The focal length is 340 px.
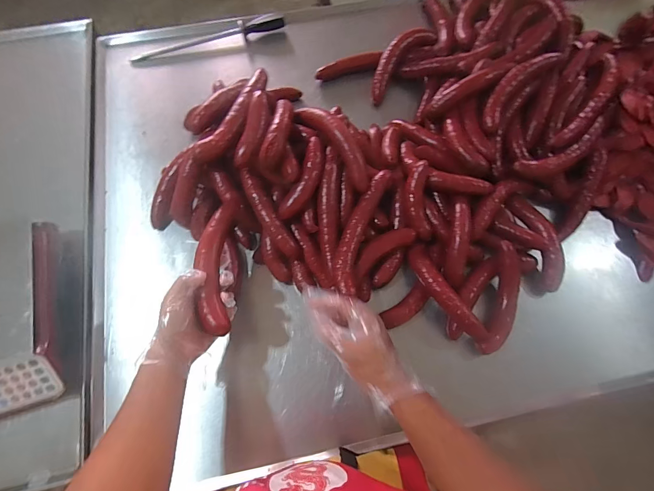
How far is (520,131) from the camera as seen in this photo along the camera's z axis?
2.371 ft

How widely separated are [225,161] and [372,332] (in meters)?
0.443

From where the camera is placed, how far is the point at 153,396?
442 mm

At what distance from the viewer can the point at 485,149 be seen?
70.6 cm

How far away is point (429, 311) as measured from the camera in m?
0.653

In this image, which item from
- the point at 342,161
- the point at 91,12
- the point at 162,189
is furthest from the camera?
the point at 91,12

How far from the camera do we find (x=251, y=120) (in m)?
0.617

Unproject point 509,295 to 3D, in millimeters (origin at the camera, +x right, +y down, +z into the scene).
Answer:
(352, 97, 652)

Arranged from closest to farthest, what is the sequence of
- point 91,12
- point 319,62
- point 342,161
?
point 342,161, point 319,62, point 91,12

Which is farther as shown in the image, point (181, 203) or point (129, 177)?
point (129, 177)

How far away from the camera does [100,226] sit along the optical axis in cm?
72.0

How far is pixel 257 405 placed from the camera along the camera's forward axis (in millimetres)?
728

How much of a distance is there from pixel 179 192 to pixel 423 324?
530mm

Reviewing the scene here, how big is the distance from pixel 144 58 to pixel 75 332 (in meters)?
0.704

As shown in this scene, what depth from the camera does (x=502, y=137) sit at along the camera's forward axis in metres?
0.735

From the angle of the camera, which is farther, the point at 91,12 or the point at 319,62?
the point at 91,12

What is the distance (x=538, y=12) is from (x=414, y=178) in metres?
0.526

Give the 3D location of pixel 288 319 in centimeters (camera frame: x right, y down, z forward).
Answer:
(-7.5, 14.7, 66.8)

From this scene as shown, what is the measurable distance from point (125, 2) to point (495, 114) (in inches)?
80.47

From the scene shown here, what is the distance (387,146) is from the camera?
2.336 ft

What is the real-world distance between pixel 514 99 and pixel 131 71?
921 mm

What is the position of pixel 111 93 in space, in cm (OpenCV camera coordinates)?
(-52.7, -37.2, 82.8)

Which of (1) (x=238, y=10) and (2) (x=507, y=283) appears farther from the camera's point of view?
(1) (x=238, y=10)
